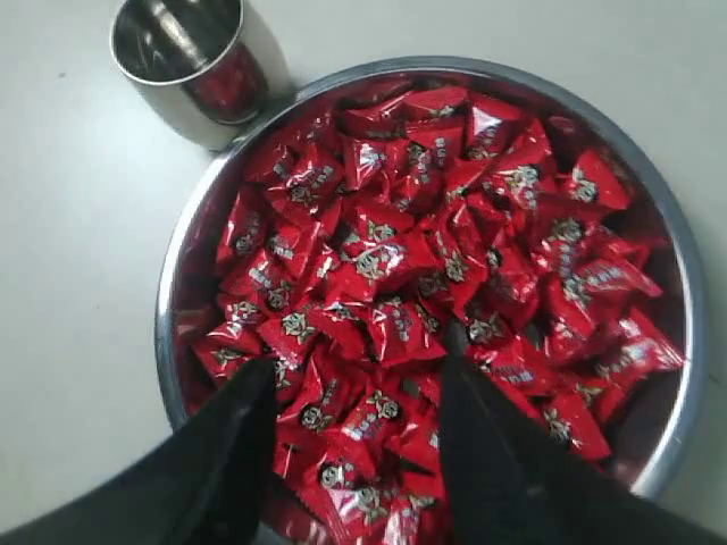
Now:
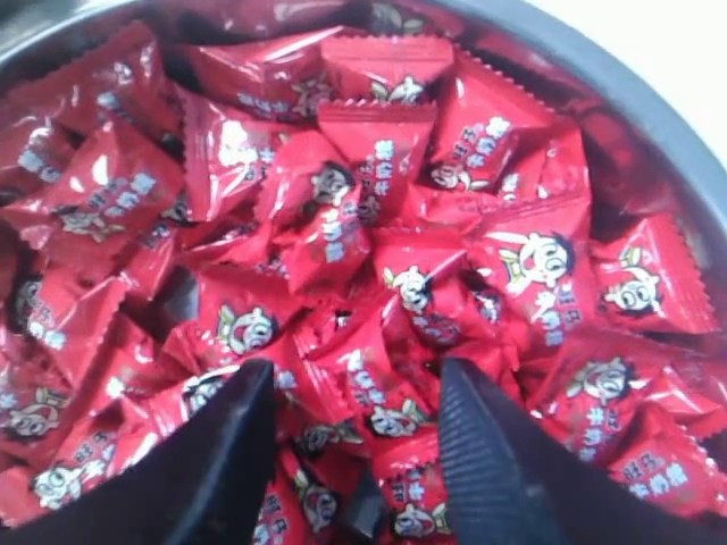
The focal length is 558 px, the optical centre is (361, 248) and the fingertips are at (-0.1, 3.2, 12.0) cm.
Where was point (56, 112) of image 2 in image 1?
[289, 144]
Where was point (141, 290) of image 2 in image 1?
[325, 232]
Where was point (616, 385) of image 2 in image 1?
[576, 235]
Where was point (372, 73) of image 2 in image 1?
[428, 108]
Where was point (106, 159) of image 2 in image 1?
[311, 160]
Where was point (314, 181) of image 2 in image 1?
[408, 149]
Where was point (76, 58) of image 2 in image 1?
[296, 119]
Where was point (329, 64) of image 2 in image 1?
[409, 106]
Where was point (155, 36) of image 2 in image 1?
[329, 108]
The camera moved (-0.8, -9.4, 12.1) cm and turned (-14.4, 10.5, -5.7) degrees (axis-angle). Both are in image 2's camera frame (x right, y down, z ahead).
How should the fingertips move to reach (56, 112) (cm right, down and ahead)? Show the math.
Match in image 1: (289, 144)
Lens distortion: small
Without the rotation = (289, 144) rotated by (14.4, -10.5, 5.7) degrees = (189, -33)
Disparity in y = -33 - 112 = -145 px
Pixels from centre = -33 - 248 = -281 px
Depth = (focal length × move down - pixels from centre × move ahead) / disparity = (558 × (-9.4) - (-281) × 12.1) / (-145) = (-5245.2 - (-3400.1)) / (-145) = -1845.1 / (-145) = 12.7 cm
Right of the camera = (x - centre x) × depth / focal length = (56 - 361) × 12.7 / 558 = -6.9 cm
Down from the camera = (y - centre y) × depth / focal length = (112 - 248) × 12.7 / 558 = -3.1 cm
Offset = (right, down, depth) - fingertips = (-6.9, -3.1, 12.7) - (-0.1, 3.2, 12.0) = (-6.8, -6.3, 0.7) cm
Is that point where the fingertips would close? no
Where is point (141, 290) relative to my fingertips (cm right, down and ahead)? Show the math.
Match in image 1: (325, 232)
Lens distortion: small
Without the rotation = (325, 232) rotated by (14.4, -10.5, 5.7) degrees = (225, 75)
Disparity in y = 75 - 290 = -215 px
Pixels from centre = 75 - 248 = -173 px
Depth = (focal length × move down - pixels from centre × move ahead) / disparity = (558 × (-9.4) - (-173) × 12.1) / (-215) = (-5245.2 - (-2093.3)) / (-215) = -3151.9 / (-215) = 14.7 cm
Right of the camera = (x - centre x) × depth / focal length = (141 - 361) × 14.7 / 558 = -5.8 cm
Down from the camera = (y - centre y) × depth / focal length = (290 - 248) × 14.7 / 558 = 1.1 cm
Offset = (right, down, depth) - fingertips = (-5.8, 1.1, 14.7) - (-0.1, 3.2, 12.0) = (-5.7, -2.1, 2.7) cm
Is that point where the fingertips would close? no
